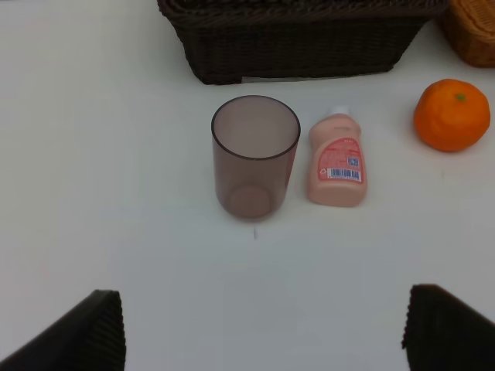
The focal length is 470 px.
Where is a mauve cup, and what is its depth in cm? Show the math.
Location: (255, 129)
Opposite edges: (256, 96), (256, 219)
Apparent span = 219 − 96 = 123 px
Actual span ≈ 10.7 cm
Distance from the camera = focal length × actual span ÷ apparent span = 470 × 10.7 ÷ 123 = 40.9 cm
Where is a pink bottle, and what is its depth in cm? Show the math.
Location: (337, 182)
Opposite edges: (313, 155), (362, 157)
Apparent span = √((362 − 313)² + (157 − 155)²) = 49 px
Actual span ≈ 4.6 cm
Distance from the camera = focal length × actual span ÷ apparent span = 470 × 4.6 ÷ 49 = 44.1 cm
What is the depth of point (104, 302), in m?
0.11
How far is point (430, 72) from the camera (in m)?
0.56
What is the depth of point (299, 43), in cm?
48.6
